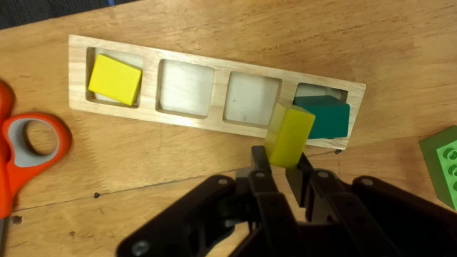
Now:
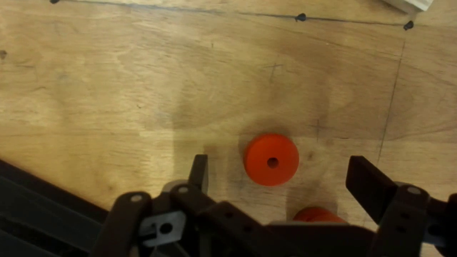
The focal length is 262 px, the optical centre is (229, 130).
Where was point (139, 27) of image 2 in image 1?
[153, 197]
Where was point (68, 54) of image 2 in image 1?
[112, 223]
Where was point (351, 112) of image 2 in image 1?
hidden
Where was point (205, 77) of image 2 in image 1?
hidden
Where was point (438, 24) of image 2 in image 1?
[359, 144]
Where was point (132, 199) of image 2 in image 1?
on the gripper
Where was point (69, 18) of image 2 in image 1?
[108, 203]
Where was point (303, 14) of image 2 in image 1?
hidden
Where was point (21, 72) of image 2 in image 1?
[86, 241]
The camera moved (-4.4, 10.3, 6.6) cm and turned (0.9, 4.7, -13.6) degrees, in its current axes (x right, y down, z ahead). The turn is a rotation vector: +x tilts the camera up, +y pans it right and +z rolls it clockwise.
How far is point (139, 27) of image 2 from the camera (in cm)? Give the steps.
In image 1: (153, 197)
Lens distortion: small
With the camera's turn undone = (153, 197) rotated by (-0.9, -4.7, 13.6) degrees = (114, 180)
Shift in y = 180 − 27 = 153 px
Pixels from centre = 180 − 130 = 50 px
Depth = (focal length × move down − pixels from centre × move ahead) / shift = (262 × 10.3 − 50 × 6.6) / 153 = (2698.6 − 330) / 153 = 2368.6 / 153 = 15.5 cm
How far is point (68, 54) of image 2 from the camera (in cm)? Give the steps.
In image 1: (112, 223)
Lens distortion: small
With the camera's turn undone = (112, 223) rotated by (-0.9, -4.7, 13.6) degrees = (64, 198)
Shift in y = 198 − 54 = 144 px
Pixels from centre = 198 − 130 = 68 px
Depth = (focal length × move down − pixels from centre × move ahead) / shift = (262 × 10.3 − 68 × 6.6) / 144 = (2698.6 − 448.8) / 144 = 2249.8 / 144 = 15.6 cm
